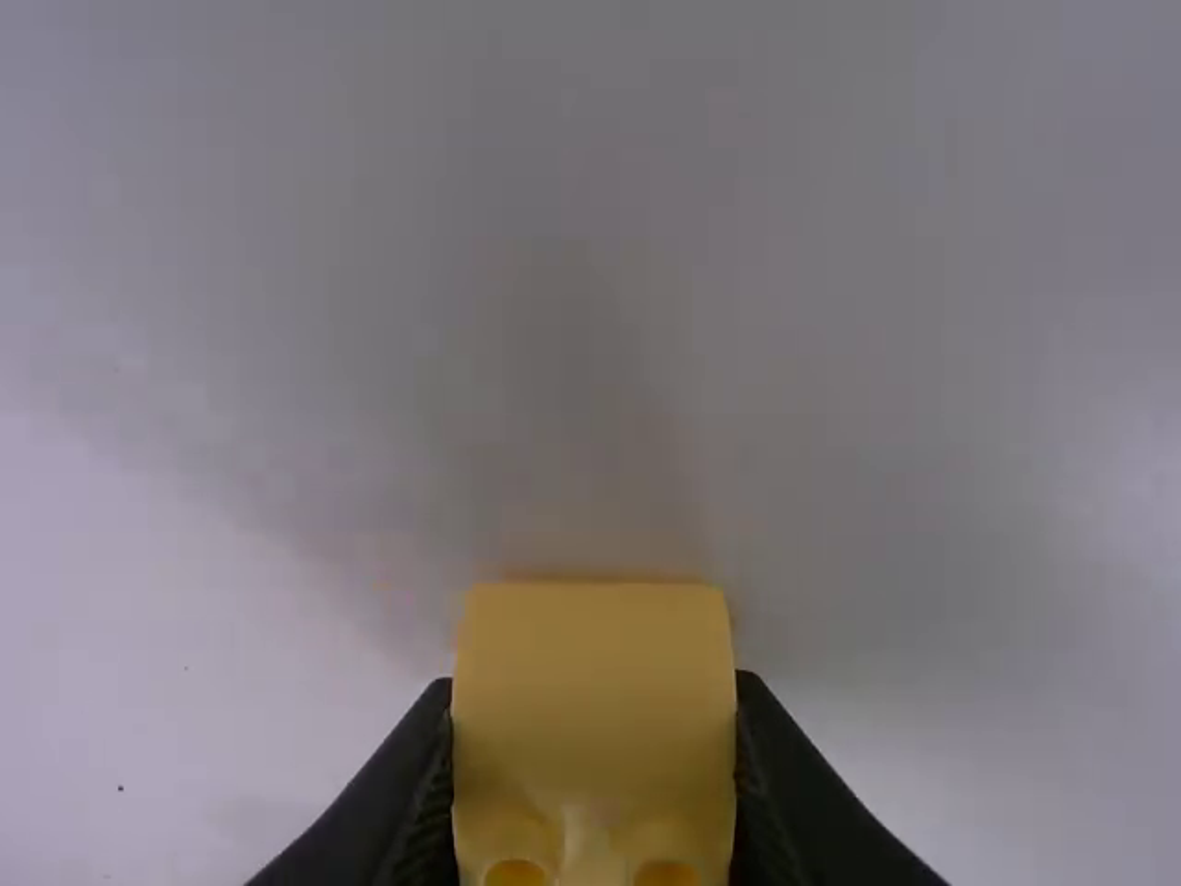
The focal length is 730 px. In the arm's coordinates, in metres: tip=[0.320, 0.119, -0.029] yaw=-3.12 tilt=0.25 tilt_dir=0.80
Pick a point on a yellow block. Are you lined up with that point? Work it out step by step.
Yellow block: at (591, 709)
Spot straight below the gripper: (598, 716)
Offset right in the image ≈ 0.000 m
Offset up in the image ≈ 0.012 m
Image right, in the arm's axes = (cos(yaw), sin(yaw)) = (cos(-3.12), sin(-3.12)) = (-1.000, -0.022)
Image up, in the arm's axes = (-sin(yaw), cos(yaw)) = (0.022, -1.000)
Move = offset right * image right + offset up * image up = 0.000 * (-1.000, -0.022) + 0.012 * (0.022, -1.000) = (0.000, -0.012) m
New position = tip + move = (0.320, 0.119) + (0.000, -0.012) = (0.320, 0.107) m
Length of the move = sqrt(0.000^2 + (-0.012)^2) = 0.012 m
Lined up (within 0.02 m)? 0.012 < 0.02, so yes
